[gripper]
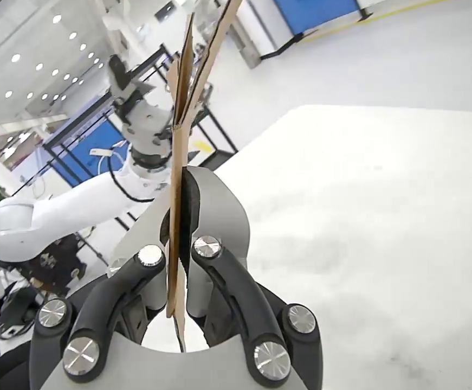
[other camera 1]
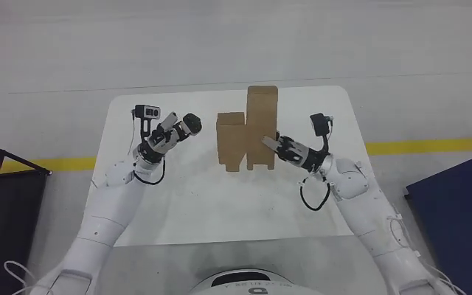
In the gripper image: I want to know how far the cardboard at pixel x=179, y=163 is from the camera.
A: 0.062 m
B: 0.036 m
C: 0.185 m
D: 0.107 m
D: 0.107 m
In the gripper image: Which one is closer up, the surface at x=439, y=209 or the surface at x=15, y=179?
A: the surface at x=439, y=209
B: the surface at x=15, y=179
A: the surface at x=439, y=209
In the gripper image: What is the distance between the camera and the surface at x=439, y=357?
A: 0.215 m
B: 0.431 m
A: 0.215 m
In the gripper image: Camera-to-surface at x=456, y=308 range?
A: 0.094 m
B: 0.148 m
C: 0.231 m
C: 0.231 m
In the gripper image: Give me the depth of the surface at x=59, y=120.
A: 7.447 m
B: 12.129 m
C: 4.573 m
C: 4.573 m
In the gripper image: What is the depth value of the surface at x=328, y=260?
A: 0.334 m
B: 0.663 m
A: 0.334 m
